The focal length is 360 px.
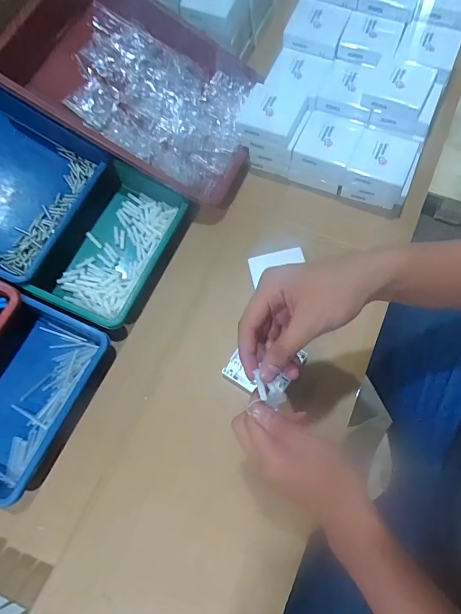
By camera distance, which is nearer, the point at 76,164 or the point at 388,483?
the point at 388,483

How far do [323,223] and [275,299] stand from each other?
1.043 feet

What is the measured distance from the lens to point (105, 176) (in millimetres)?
572

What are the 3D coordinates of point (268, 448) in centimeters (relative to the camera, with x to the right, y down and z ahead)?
(3.4, 12.4, 29.9)

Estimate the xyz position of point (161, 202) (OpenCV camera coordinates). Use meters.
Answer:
(-0.107, -0.163, 0.596)

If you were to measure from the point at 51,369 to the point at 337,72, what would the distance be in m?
0.609

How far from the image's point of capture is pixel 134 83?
60.1 cm

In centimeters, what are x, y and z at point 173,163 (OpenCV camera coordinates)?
(-8.7, -22.2, 59.2)

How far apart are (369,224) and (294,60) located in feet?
0.921

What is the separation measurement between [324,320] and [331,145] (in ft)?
1.201

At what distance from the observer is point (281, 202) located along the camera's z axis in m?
0.602

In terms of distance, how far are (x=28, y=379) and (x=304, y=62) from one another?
62.1 centimetres

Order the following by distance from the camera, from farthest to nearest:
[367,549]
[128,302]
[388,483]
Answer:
1. [128,302]
2. [388,483]
3. [367,549]

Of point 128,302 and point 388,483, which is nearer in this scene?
point 388,483

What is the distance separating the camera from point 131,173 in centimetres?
57.1

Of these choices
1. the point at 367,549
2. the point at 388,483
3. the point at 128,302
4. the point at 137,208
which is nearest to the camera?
the point at 367,549

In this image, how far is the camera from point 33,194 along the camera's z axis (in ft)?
1.823

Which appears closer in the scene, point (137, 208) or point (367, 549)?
point (367, 549)

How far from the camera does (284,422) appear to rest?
305 mm

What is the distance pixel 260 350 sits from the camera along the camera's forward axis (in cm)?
33.2

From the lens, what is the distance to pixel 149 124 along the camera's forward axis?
0.590 meters

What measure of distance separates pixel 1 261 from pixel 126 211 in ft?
0.612

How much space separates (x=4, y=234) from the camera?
0.535m
